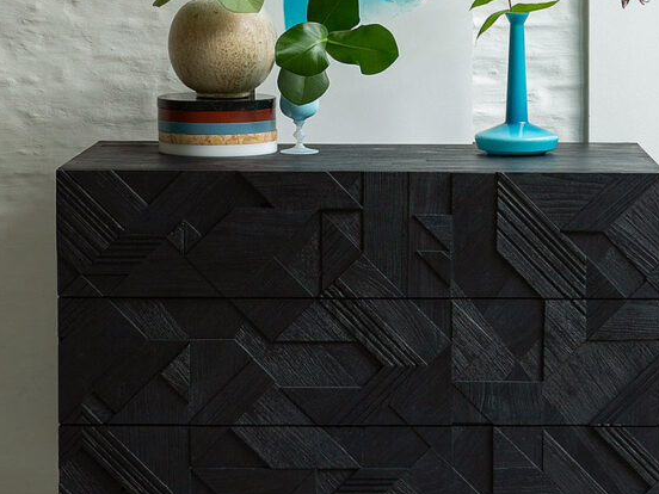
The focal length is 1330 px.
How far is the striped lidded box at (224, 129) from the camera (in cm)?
275.2
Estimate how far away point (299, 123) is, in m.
2.846
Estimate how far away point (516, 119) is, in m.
2.824
